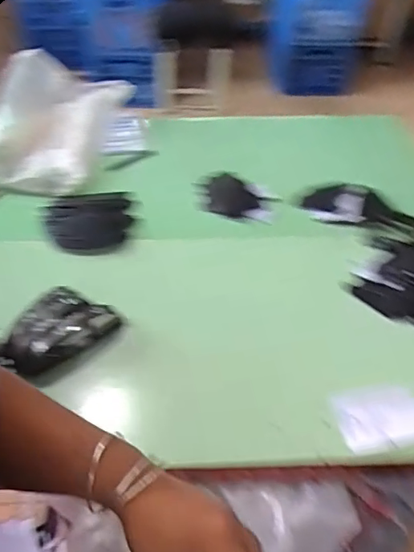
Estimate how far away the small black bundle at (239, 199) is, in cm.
126.4
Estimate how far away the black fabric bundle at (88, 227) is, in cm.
116.3
